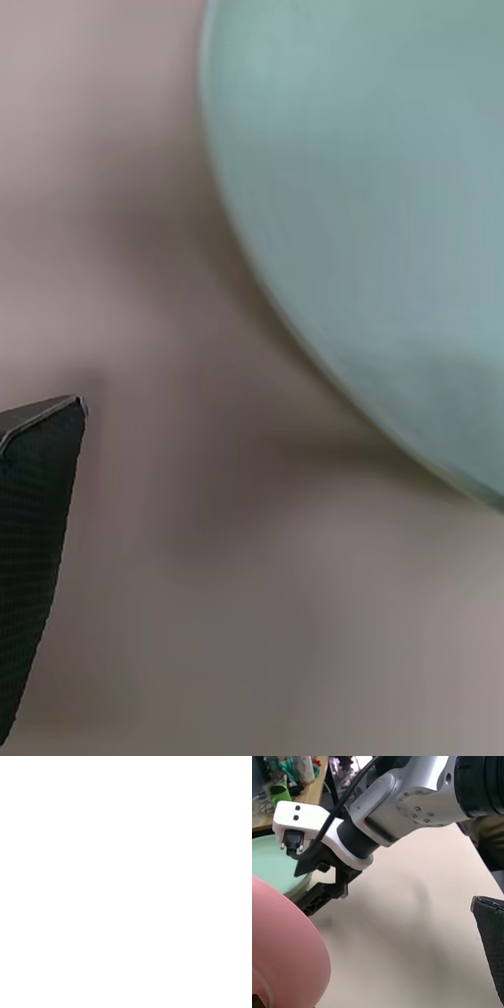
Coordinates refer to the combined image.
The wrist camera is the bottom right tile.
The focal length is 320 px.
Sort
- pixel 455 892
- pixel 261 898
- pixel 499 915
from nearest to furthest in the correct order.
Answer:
pixel 499 915
pixel 261 898
pixel 455 892

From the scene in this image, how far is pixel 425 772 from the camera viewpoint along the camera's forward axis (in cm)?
28.5

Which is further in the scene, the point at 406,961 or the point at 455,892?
the point at 455,892

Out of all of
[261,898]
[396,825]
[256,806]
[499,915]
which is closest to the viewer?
[499,915]

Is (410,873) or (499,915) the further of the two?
(410,873)

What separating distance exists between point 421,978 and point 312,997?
0.119 m

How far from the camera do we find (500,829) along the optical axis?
3.131 feet

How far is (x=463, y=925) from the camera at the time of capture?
0.358 m

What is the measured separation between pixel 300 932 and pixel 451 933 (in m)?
0.200

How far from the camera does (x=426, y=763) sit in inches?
11.32

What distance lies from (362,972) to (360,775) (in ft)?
0.647

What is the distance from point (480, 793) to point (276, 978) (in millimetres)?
211

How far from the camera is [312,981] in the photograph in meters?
0.221

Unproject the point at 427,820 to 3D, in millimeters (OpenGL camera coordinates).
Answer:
(47, 58, -314)

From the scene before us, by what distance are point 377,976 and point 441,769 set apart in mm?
202

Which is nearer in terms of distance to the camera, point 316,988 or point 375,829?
point 316,988

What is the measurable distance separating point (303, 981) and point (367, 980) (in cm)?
11.1

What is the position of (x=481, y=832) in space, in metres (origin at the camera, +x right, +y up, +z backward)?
(0.302, 0.143, -0.984)

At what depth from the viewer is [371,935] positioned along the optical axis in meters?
0.361

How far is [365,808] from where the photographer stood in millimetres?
327

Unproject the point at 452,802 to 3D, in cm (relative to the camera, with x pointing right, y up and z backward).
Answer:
(6.3, 6.8, -28.2)

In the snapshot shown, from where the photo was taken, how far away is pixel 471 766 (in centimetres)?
26.6

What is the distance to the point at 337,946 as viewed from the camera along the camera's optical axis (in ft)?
1.161
